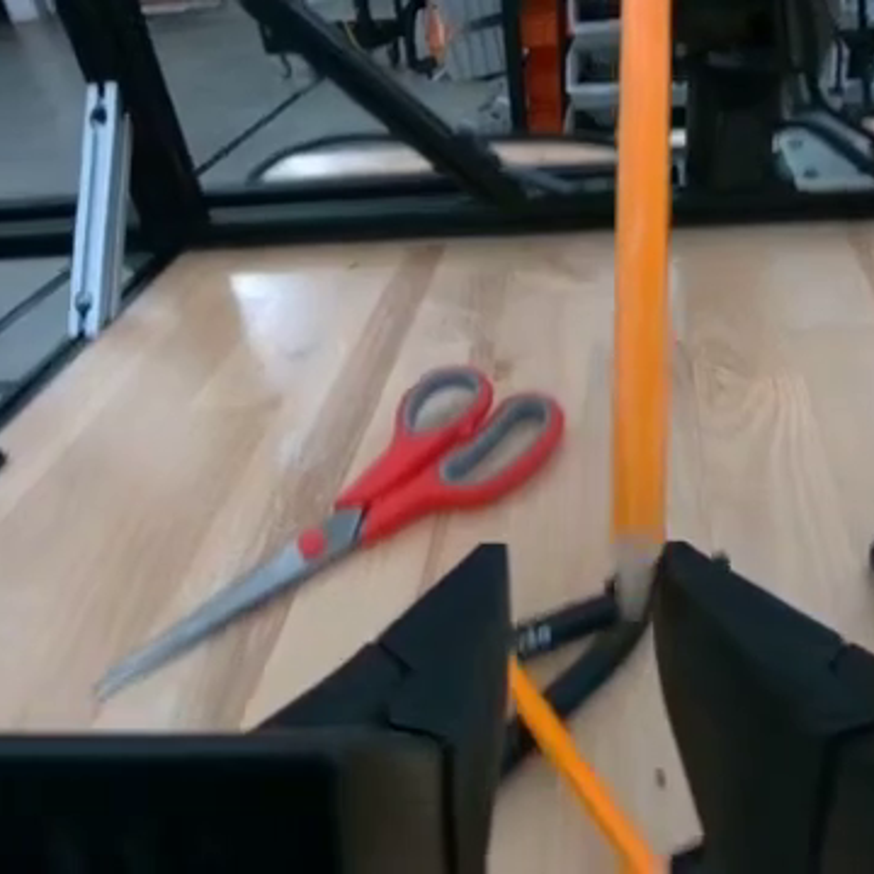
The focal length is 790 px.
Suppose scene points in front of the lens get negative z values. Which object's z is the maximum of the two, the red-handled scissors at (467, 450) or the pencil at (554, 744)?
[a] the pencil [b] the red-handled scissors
[a] the pencil
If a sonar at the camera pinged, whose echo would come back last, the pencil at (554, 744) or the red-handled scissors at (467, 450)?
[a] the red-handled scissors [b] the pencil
[a] the red-handled scissors
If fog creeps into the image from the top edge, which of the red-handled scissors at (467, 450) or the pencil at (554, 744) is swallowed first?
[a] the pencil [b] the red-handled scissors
[b] the red-handled scissors
